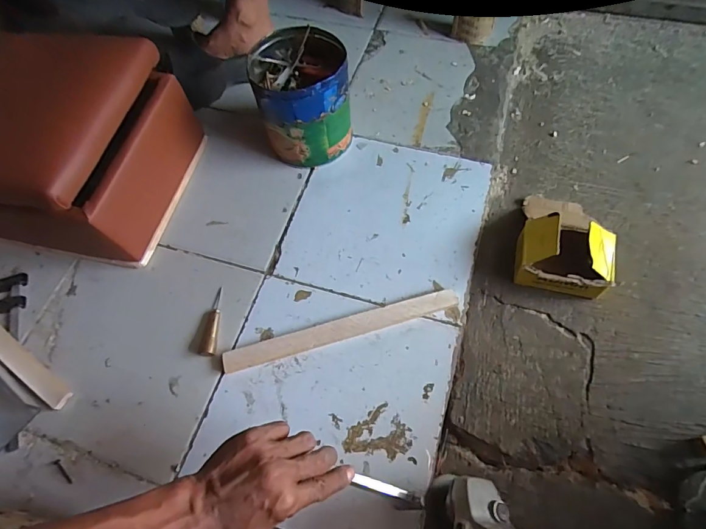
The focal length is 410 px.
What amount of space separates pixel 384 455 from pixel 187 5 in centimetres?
84.0

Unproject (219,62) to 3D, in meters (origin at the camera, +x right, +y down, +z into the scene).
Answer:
(-0.254, -0.383, 0.774)

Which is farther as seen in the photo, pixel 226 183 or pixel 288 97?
pixel 226 183

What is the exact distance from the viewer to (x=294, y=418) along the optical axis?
51.9 cm

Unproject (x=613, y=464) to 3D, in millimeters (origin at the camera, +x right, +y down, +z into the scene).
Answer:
(308, 238, 483)

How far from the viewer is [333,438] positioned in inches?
19.89

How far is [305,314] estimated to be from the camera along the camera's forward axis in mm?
584

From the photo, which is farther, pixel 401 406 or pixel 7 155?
pixel 7 155

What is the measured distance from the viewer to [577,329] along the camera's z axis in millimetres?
559

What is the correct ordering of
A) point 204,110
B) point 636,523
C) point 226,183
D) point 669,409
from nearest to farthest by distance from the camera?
point 636,523 < point 669,409 < point 226,183 < point 204,110

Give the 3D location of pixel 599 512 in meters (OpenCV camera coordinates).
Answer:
(0.280, 0.283, 0.463)

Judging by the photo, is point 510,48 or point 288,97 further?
point 510,48

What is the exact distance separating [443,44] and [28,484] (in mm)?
966

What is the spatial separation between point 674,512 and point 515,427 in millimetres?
178

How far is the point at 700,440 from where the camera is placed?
0.477 meters

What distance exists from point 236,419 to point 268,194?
1.158 feet

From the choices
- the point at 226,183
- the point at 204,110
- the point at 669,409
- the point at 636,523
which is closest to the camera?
the point at 636,523

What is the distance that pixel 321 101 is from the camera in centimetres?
60.0

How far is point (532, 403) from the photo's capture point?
522 millimetres

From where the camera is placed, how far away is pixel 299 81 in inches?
24.46

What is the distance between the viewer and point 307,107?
1.971ft

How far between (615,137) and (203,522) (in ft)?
2.679

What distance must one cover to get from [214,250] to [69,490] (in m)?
0.351
